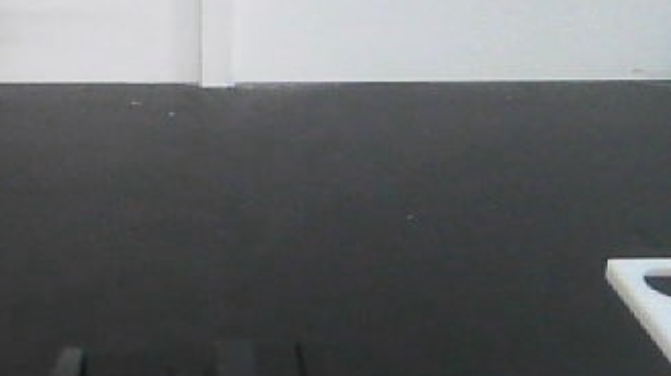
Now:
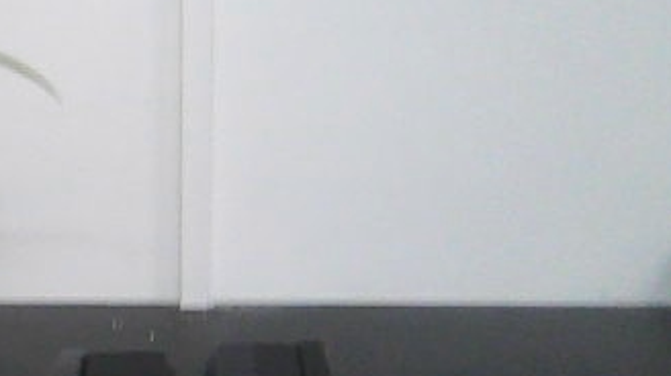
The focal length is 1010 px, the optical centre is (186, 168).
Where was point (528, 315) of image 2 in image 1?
[557, 91]
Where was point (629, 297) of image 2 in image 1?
[662, 72]
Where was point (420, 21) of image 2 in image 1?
out of view
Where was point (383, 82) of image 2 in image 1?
out of view
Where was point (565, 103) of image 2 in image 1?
out of view
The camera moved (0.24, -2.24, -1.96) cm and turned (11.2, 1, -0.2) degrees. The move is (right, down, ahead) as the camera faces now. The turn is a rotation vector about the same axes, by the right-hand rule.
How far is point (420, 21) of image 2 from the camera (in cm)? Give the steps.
Match in image 1: out of view, so can't triangulate
Depth ≈ 83.5 cm
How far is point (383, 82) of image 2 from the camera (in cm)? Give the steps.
Match in image 1: out of view, so can't triangulate
Depth ≈ 84.4 cm
